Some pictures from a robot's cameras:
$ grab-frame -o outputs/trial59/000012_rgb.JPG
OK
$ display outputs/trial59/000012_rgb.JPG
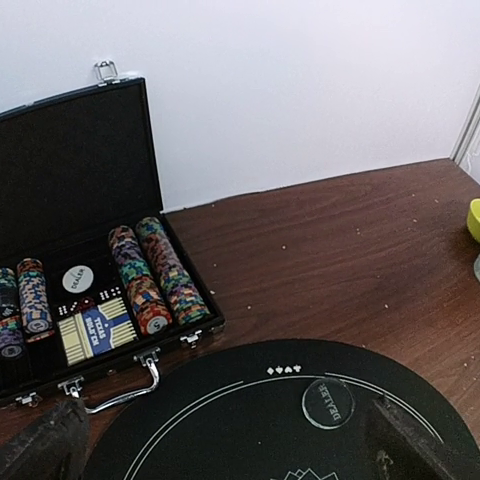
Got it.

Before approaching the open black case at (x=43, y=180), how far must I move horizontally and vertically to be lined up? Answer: Shift 24.0 cm left and 0.4 cm up.
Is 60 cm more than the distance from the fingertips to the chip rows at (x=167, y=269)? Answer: yes
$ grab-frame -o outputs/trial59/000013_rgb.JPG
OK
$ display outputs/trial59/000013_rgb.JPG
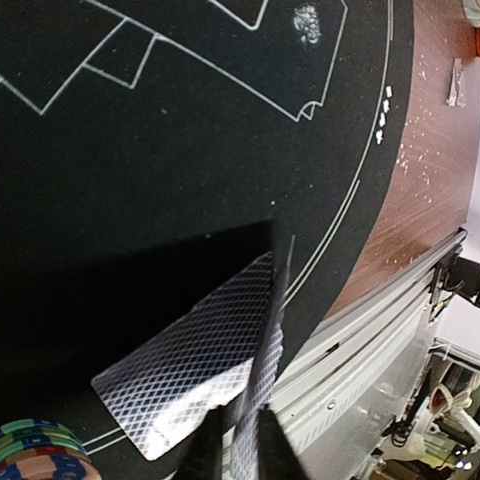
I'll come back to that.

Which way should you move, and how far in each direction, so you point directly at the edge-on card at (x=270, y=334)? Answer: 1.0 cm right and 1.1 cm up to line up with the edge-on card at (x=270, y=334).
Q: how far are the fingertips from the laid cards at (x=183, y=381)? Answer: 2.9 cm in a straight line.
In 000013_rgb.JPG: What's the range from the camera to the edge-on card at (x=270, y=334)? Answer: 11.6 cm, roughly.
